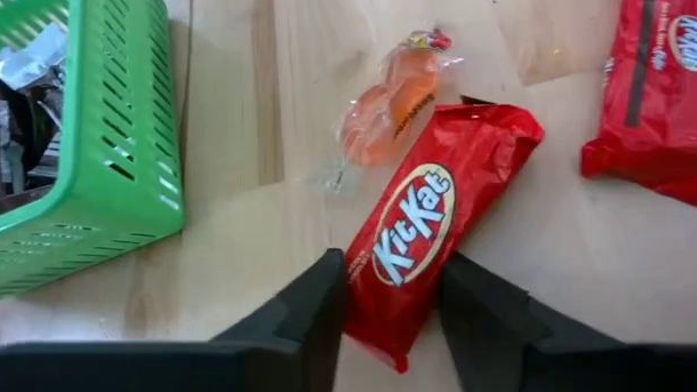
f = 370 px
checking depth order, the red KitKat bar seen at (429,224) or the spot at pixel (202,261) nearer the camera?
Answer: the red KitKat bar seen at (429,224)
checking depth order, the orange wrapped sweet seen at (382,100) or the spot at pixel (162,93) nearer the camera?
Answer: the orange wrapped sweet seen at (382,100)
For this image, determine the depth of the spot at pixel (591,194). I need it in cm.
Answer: It's about 9.4 cm away.
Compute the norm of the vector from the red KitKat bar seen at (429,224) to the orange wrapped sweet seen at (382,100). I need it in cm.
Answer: Roughly 4.6 cm.
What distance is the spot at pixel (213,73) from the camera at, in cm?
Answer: About 14.5 cm from the camera.
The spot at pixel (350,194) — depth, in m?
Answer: Somewhere near 0.113 m.
